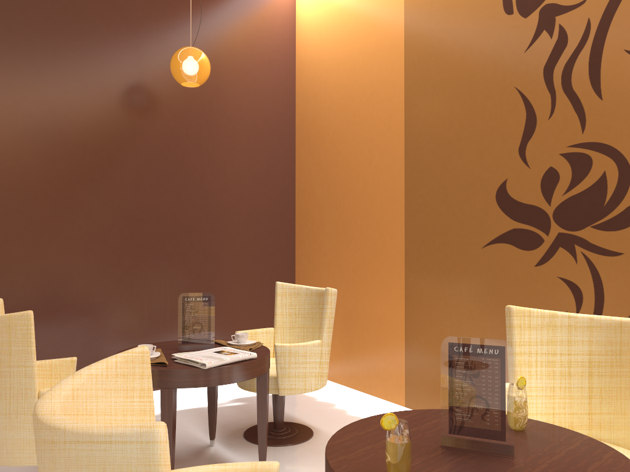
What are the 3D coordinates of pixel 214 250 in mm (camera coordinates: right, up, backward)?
(-886, -127, -4804)

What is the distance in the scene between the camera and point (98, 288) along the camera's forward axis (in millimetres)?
4197

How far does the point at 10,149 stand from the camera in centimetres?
381

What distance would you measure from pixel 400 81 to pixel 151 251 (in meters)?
2.39

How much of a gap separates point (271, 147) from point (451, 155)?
2016 millimetres

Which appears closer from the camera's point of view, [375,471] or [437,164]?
[375,471]

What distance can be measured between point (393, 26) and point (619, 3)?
1738 mm

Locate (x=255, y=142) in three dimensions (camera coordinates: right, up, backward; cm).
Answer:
(-55, 86, -506)

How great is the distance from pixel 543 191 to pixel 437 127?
0.96 metres

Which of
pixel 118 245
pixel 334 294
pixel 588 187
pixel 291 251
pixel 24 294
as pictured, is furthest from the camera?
pixel 291 251

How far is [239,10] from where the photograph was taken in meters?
4.99

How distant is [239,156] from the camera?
16.3 feet

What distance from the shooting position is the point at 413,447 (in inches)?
64.8

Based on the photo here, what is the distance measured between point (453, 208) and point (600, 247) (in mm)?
1018

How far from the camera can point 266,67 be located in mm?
5138

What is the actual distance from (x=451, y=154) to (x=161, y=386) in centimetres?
234

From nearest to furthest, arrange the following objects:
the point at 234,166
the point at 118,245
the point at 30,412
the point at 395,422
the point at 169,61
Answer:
the point at 395,422 → the point at 30,412 → the point at 118,245 → the point at 169,61 → the point at 234,166

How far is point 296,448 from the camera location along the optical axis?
11.3 feet

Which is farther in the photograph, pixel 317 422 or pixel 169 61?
pixel 169 61

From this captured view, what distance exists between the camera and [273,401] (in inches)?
146

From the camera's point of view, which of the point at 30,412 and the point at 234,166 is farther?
the point at 234,166

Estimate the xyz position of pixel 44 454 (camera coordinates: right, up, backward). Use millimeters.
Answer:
(-463, -374, -933)

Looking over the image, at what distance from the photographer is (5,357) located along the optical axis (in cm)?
227
